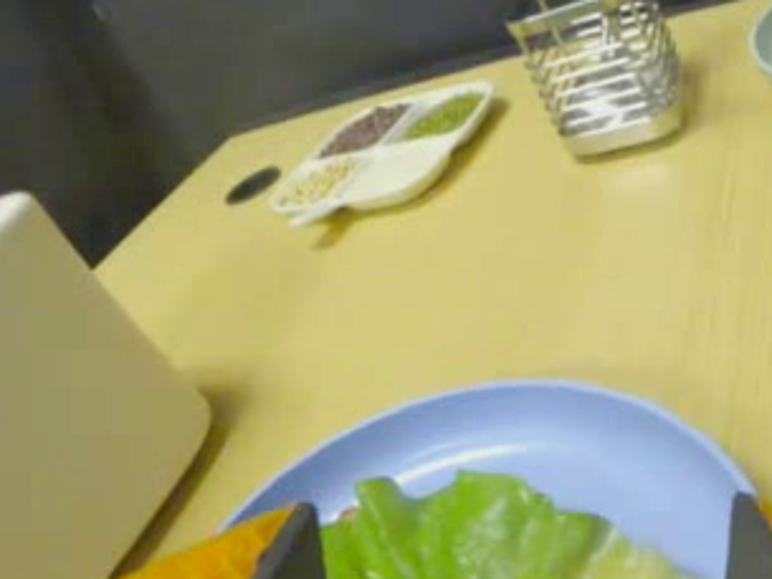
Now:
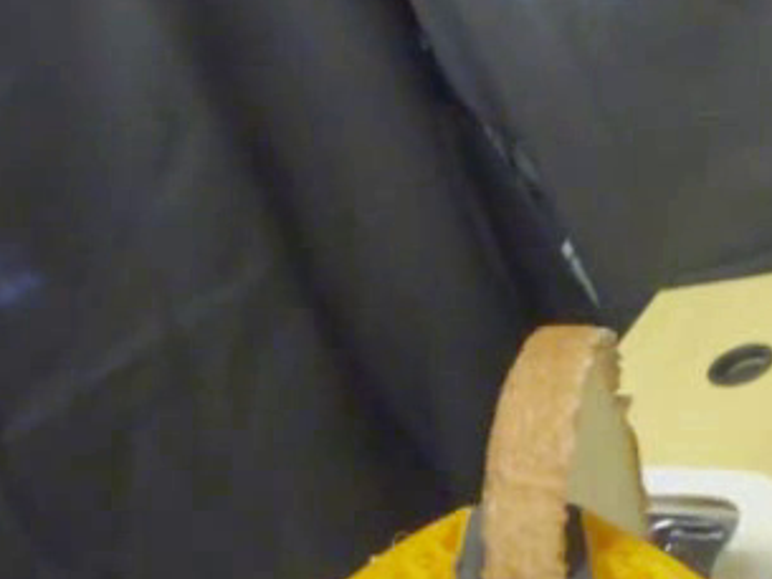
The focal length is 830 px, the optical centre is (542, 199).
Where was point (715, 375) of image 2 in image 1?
[232, 196]
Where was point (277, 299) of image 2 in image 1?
out of view
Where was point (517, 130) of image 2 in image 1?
[106, 8]
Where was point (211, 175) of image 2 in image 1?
out of view
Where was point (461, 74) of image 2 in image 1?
out of view
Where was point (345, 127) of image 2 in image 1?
out of view
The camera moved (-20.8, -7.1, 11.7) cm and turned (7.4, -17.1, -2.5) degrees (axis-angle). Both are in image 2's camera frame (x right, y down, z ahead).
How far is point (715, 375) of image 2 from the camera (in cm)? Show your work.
Match in image 1: (232, 196)
Lens distortion: too large to triangulate
Depth ≈ 65.9 cm
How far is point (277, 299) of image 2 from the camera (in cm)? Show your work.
Match in image 1: out of view, so can't triangulate
Depth ≈ 74.0 cm
